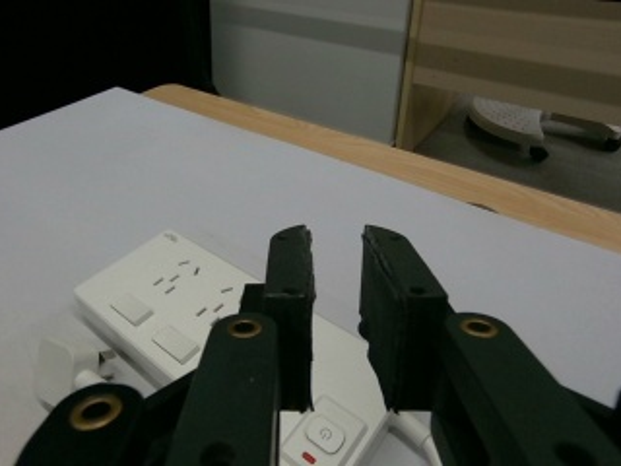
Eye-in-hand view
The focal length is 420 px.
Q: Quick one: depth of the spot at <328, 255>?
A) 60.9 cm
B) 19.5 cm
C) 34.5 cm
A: C) 34.5 cm
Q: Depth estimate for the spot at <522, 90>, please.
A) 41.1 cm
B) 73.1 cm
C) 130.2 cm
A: C) 130.2 cm
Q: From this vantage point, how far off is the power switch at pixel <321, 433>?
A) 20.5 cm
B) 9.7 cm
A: A) 20.5 cm
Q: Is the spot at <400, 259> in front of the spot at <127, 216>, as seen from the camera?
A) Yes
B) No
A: A) Yes
